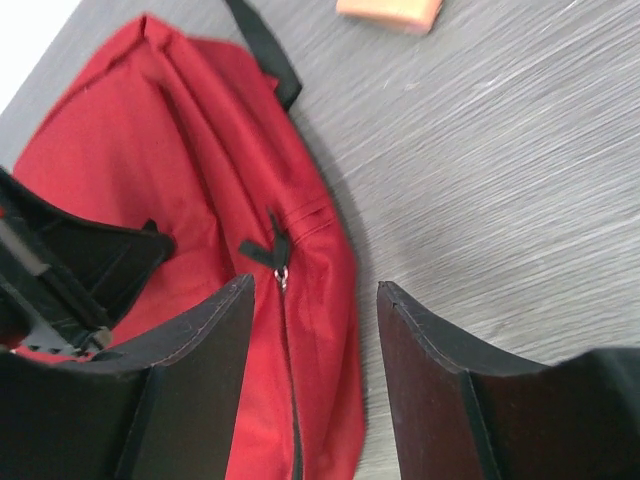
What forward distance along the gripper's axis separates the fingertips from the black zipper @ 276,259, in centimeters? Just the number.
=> 6.9
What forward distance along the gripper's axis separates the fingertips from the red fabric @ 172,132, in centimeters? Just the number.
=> 15.0
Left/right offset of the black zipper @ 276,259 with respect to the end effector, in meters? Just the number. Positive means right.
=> -0.026
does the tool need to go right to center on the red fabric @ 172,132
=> no
